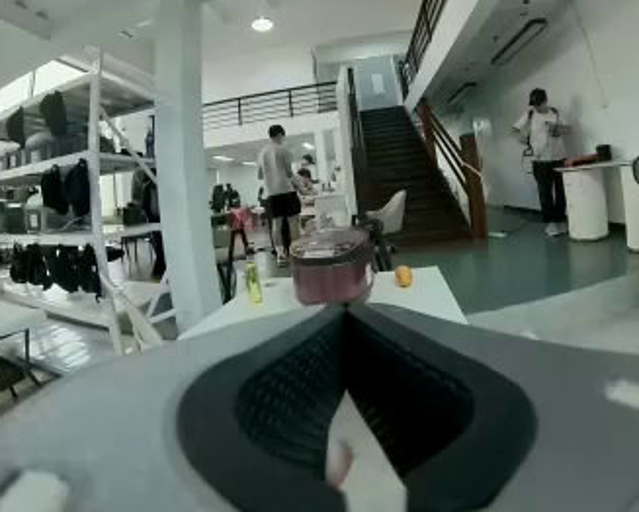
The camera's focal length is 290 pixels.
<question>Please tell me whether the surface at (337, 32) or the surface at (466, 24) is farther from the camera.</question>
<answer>the surface at (337, 32)</answer>
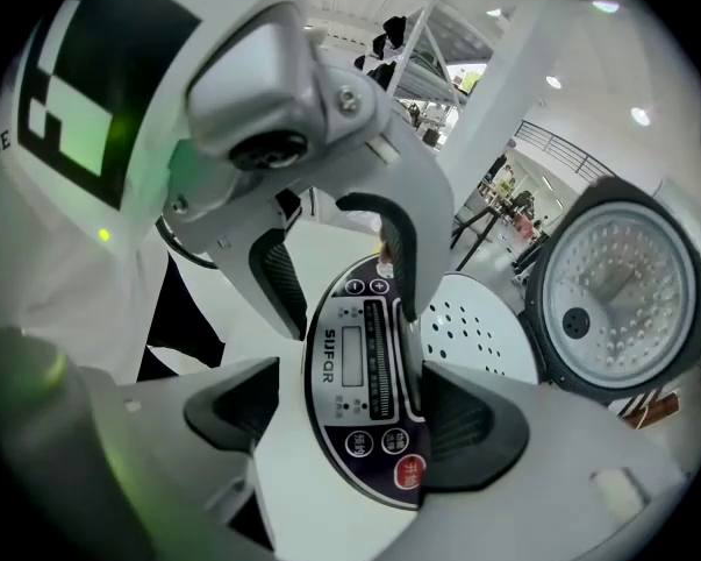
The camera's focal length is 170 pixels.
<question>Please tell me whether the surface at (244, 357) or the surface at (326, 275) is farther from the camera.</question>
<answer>the surface at (326, 275)</answer>
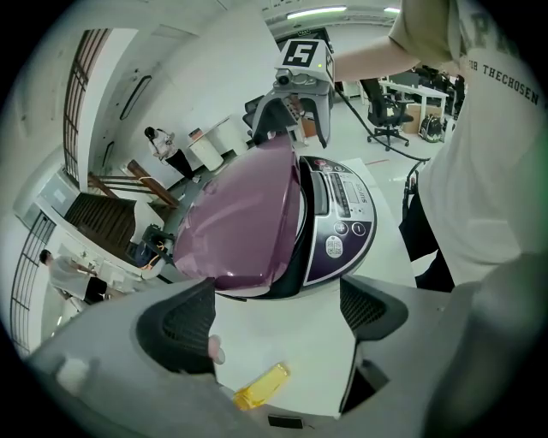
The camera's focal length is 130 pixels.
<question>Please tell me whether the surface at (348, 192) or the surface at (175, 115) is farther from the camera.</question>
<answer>the surface at (175, 115)</answer>
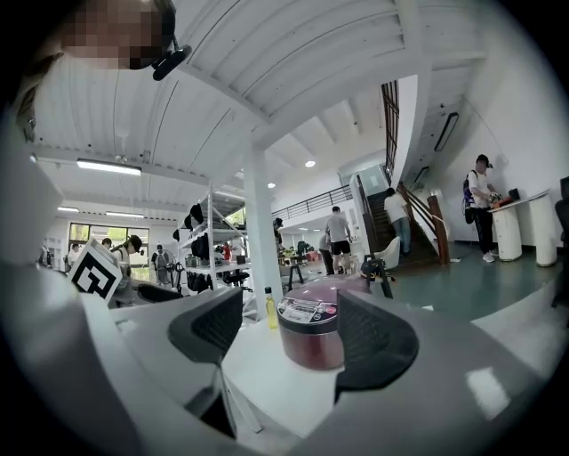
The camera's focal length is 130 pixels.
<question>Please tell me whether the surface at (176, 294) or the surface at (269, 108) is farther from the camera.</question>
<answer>the surface at (269, 108)</answer>
